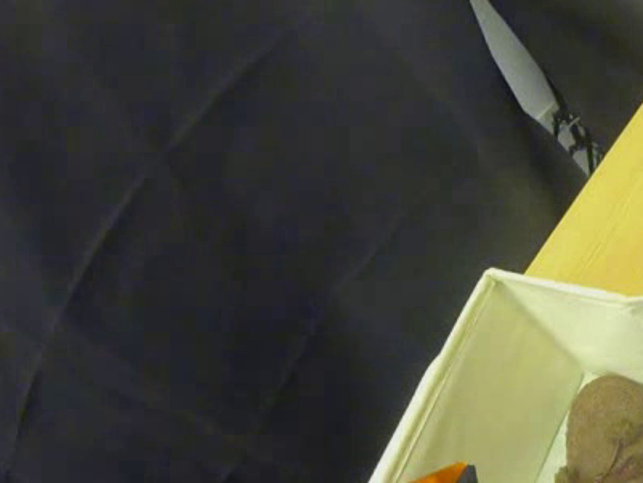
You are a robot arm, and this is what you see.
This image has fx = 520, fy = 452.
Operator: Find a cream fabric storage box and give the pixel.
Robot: (x=517, y=369)
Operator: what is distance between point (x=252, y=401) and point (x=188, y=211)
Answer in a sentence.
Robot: The distance is about 35.4 cm.
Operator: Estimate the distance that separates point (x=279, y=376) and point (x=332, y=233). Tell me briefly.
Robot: Straight line: 27.7 cm.
